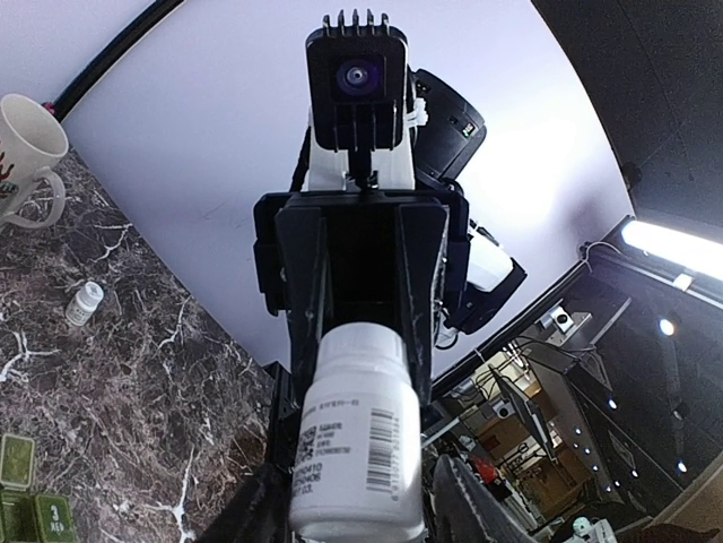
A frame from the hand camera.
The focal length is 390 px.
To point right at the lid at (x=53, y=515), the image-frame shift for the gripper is down.
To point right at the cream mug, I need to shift 29 cm to the left and 8 cm up.
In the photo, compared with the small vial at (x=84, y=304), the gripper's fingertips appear lower.
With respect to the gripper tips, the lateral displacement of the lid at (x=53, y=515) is 22 cm to the left.
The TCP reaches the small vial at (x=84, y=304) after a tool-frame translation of 30 cm to the left, 9 cm down and 25 cm forward.
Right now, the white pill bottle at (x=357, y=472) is 2 cm from the gripper tips.
